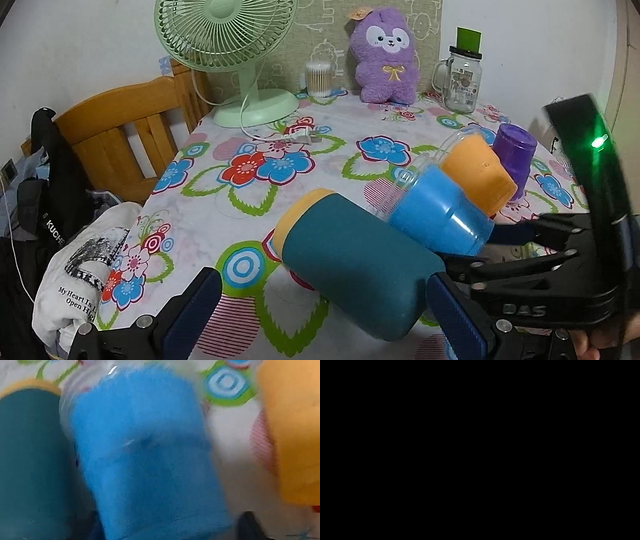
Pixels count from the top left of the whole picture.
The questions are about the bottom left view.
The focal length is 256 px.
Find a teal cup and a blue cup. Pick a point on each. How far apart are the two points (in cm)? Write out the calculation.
Teal cup: at (20, 469), depth: about 10.4 cm
Blue cup: at (148, 457), depth: about 9.2 cm
Difference in the image plane: about 6.3 cm
Depth difference = 10.4 - 9.2 = 1.2 cm
Distance = sqrt(difference in the image plane^2 + depth difference^2) = sqrt(6.3^2 + 1.2^2) = 6.4 cm
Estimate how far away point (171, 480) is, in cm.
9.0
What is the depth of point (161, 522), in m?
0.085
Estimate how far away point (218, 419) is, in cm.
16.8
